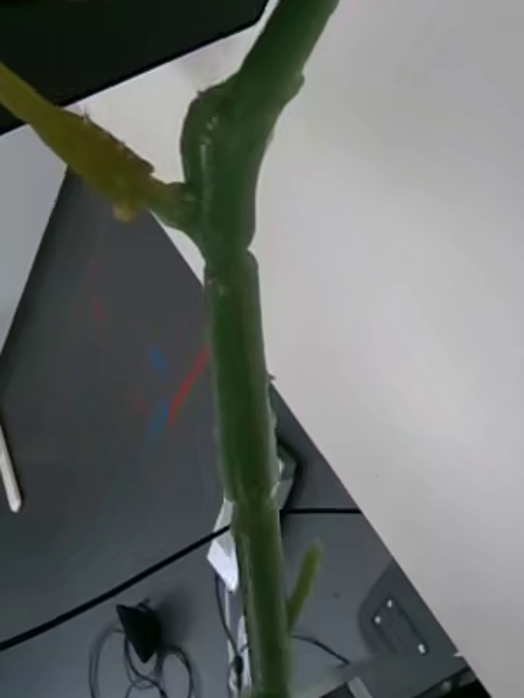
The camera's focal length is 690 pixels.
Comparing the point at (432, 278) with the point at (224, 650), the nearer to the camera is the point at (432, 278).
The range from the camera to the point at (133, 452) is 81.6 in.
The distance from the camera to the point at (383, 623) is 45.7 in.
Measured in 3D, the distance from the point at (432, 278) to the point at (224, 650) is 59.1 in.
A string stretched from the point at (203, 529) to the point at (133, 452) would measure 16.1 in.
